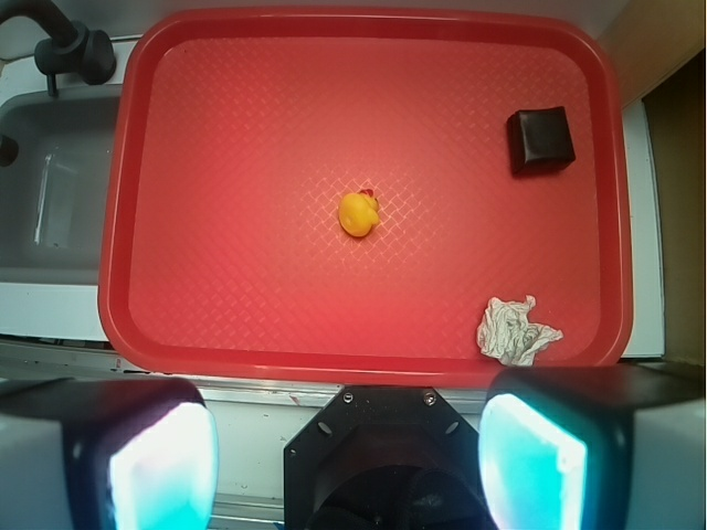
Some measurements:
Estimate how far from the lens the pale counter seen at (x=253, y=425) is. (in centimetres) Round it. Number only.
29
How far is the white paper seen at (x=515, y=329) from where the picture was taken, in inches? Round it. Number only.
10
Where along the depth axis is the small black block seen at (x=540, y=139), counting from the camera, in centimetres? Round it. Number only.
28
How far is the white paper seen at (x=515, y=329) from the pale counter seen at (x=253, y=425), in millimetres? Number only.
214
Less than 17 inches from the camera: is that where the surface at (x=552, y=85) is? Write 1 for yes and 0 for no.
1
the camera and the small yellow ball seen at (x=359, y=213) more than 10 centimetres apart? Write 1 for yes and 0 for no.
1
